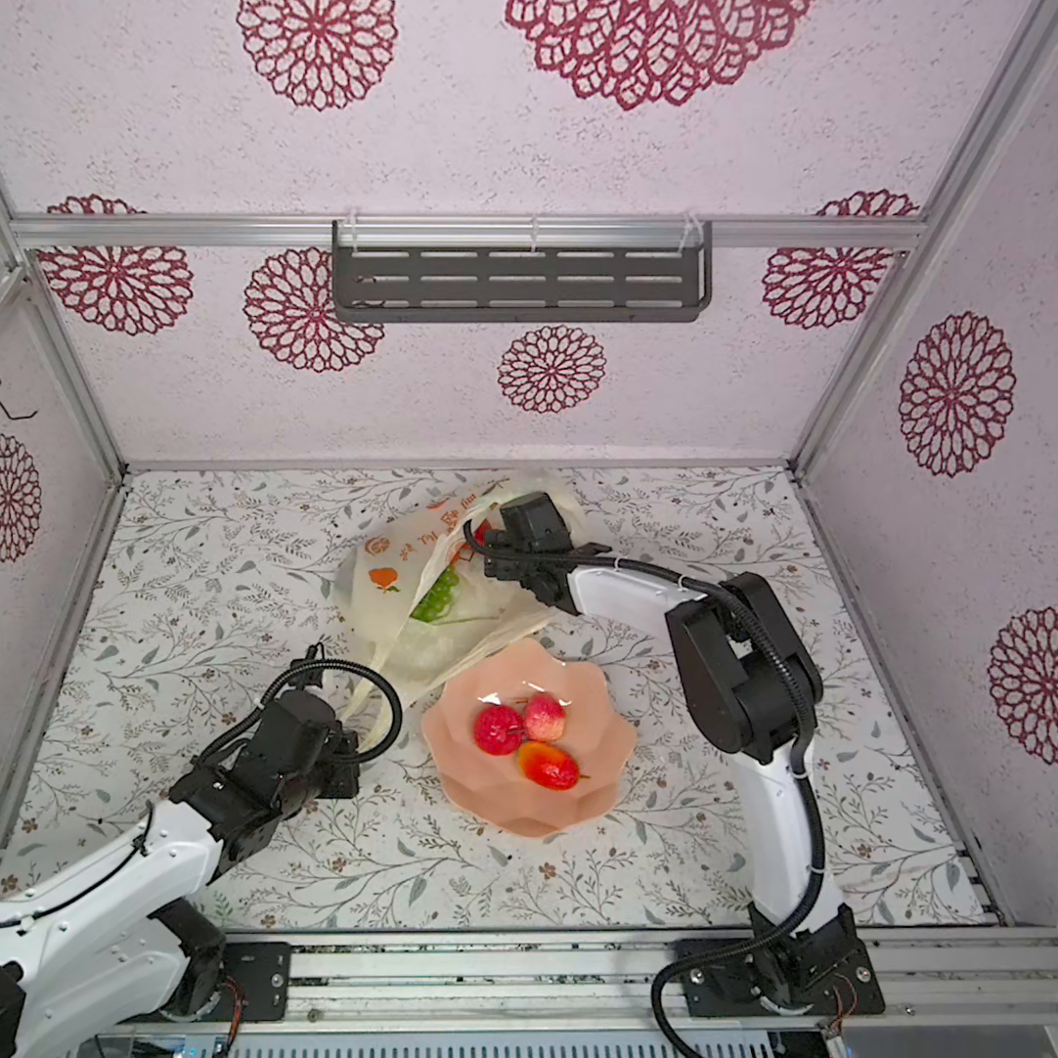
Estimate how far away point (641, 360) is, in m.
1.131
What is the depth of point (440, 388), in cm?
117.1
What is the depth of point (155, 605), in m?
1.068
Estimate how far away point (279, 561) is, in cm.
111.2
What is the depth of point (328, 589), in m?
1.073
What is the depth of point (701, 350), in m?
1.121
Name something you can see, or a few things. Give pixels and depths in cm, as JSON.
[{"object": "red yellow peach", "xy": [547, 718], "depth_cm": 88.5}]
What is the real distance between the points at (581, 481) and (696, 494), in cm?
19.0
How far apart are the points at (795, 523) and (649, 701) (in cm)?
42.6
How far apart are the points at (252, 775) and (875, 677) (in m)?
0.839
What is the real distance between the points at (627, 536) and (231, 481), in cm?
65.4
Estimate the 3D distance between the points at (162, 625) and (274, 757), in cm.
46.0
